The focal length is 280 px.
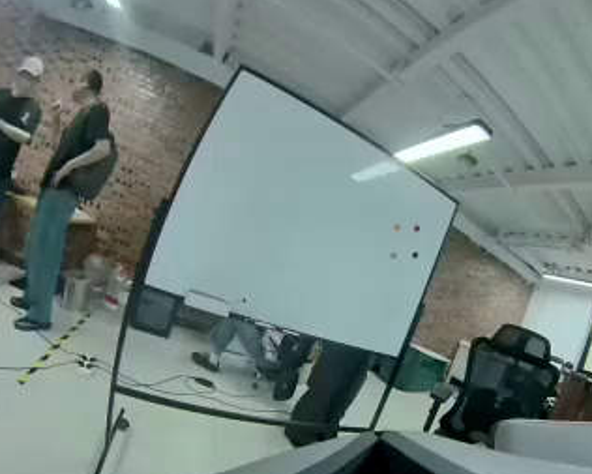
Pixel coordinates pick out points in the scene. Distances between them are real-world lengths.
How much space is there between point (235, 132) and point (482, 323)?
4874mm

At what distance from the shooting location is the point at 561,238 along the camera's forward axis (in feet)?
9.855

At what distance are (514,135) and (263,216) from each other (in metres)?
2.613

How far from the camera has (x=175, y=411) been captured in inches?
65.58

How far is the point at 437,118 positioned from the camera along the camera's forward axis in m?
2.458

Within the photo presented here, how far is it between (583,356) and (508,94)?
15.246 ft

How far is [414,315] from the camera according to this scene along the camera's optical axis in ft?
4.344

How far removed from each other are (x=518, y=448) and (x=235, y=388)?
2.417 m

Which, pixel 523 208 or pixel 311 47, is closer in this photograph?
pixel 311 47

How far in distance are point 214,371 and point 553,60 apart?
3.585m

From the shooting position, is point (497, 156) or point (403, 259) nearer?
point (403, 259)

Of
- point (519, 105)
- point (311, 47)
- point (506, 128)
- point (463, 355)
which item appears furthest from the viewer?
point (463, 355)

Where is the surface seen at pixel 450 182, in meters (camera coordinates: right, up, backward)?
(2.208, 0.884, -3.769)

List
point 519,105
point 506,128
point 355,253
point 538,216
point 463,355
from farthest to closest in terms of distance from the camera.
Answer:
1. point 463,355
2. point 538,216
3. point 506,128
4. point 519,105
5. point 355,253

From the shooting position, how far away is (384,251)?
128.1 centimetres

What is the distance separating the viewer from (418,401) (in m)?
2.925

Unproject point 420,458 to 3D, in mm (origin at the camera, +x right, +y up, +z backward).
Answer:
(33, -66, -62)

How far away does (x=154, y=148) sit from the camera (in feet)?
10.041

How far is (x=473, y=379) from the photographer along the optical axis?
1.224m

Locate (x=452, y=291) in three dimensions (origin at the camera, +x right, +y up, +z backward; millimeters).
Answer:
(2404, -809, -3874)

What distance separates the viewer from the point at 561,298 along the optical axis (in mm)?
3601

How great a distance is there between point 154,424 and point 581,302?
6.171m

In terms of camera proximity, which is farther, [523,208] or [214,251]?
[523,208]
